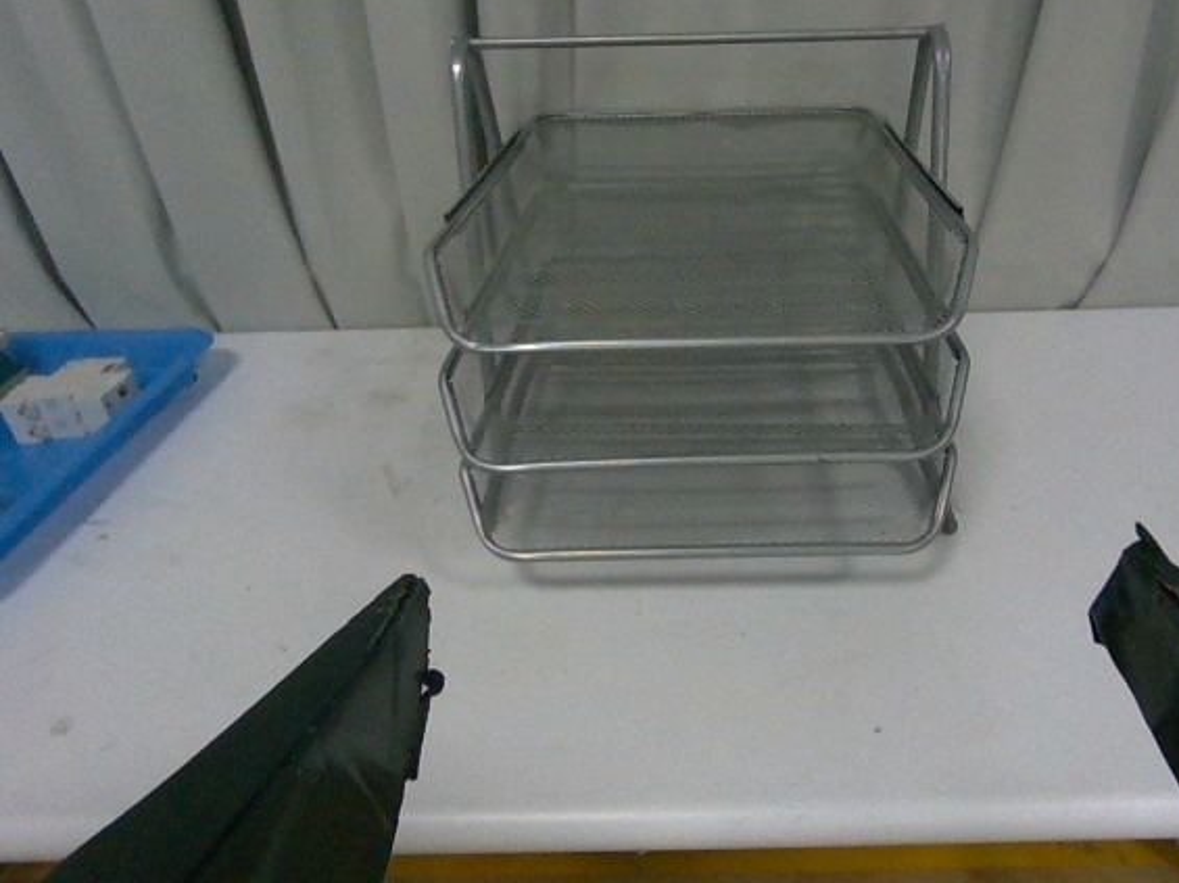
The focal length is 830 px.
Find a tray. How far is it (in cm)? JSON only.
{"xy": [743, 226], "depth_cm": 69.4}
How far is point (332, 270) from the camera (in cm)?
69.6
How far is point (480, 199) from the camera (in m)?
0.456
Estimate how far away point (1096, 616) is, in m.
0.106
